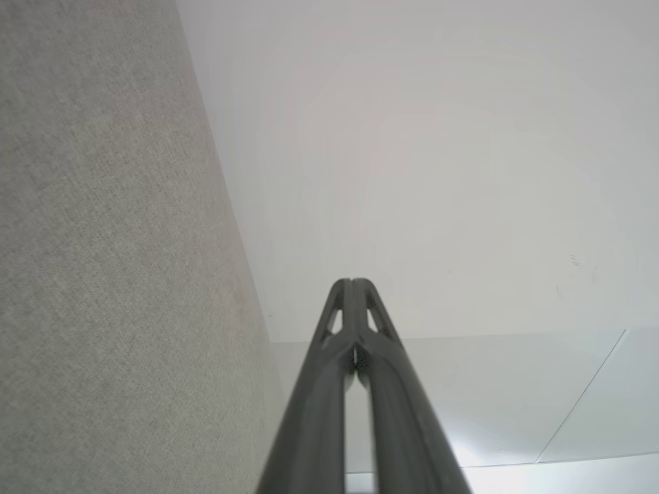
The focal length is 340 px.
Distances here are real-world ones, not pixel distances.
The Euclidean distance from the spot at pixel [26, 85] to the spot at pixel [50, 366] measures 13 cm.
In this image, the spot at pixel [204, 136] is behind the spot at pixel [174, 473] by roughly 10 cm.
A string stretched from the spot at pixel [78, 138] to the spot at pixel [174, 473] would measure 24 cm.
